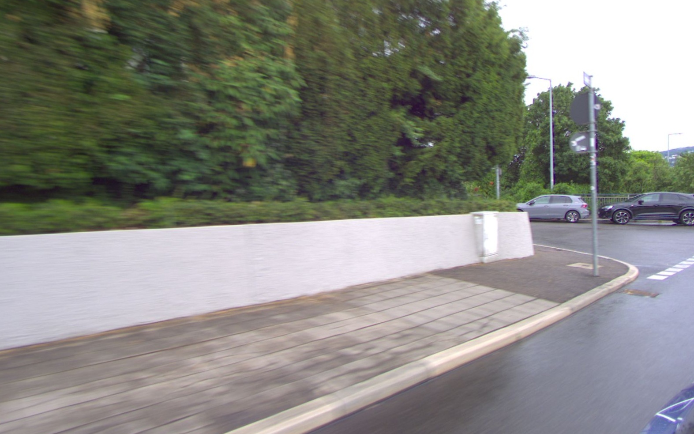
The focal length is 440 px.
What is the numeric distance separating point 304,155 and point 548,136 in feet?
85.8

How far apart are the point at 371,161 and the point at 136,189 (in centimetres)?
384

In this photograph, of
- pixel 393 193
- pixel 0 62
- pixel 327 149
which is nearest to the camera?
pixel 0 62

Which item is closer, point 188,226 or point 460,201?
point 188,226

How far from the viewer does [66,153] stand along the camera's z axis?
4.42 m

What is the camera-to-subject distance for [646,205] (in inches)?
879

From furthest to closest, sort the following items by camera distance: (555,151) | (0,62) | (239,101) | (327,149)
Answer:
(555,151), (327,149), (239,101), (0,62)

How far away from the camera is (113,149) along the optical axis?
4.85 m

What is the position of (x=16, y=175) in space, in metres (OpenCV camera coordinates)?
(-3.30, -0.40, 4.16)

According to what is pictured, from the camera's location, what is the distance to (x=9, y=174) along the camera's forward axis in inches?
162

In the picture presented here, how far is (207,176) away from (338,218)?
2.04 meters

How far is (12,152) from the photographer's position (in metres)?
4.16

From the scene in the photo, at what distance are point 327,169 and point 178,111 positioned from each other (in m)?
2.71

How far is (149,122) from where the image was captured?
15.8 ft

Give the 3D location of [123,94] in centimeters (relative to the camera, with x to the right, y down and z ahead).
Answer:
(-244, -129, 459)

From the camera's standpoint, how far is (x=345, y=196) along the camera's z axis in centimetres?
809

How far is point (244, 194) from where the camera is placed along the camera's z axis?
6262 mm

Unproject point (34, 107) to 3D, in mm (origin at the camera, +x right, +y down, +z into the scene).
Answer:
(-3077, -1029, 4079)

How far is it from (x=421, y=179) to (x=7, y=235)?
7.26m

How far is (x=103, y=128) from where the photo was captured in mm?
4531

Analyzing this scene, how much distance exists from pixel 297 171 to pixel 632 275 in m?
6.47

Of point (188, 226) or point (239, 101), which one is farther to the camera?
point (239, 101)

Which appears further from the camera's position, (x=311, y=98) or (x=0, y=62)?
(x=311, y=98)
